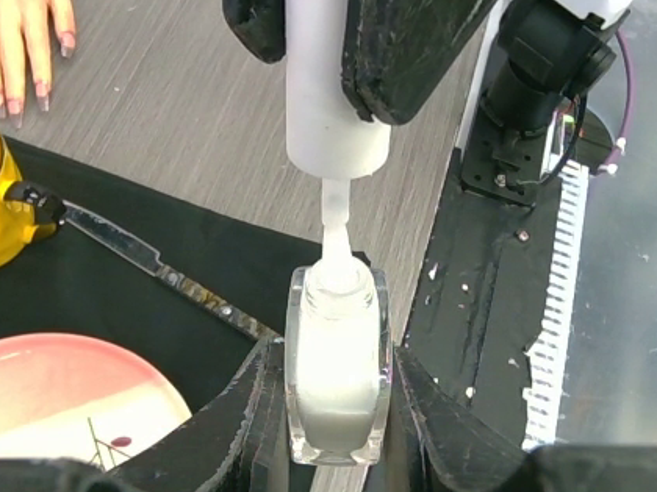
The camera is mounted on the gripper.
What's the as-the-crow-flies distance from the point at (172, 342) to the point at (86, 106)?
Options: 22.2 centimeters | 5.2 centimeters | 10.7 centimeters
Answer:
22.2 centimeters
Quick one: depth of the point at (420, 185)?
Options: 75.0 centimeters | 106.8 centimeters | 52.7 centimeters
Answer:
52.7 centimeters
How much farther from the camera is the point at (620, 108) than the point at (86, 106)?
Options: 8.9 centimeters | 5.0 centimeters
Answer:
8.9 centimeters
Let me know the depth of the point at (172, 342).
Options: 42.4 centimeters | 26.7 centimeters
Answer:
42.4 centimeters
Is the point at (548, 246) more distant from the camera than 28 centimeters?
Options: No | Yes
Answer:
Yes
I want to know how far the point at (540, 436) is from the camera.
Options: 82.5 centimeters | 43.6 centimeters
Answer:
43.6 centimeters
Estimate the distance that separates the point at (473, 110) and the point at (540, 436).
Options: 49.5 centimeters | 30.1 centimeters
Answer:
30.1 centimeters
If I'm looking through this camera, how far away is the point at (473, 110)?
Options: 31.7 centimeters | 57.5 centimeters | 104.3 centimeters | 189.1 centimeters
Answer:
57.5 centimeters
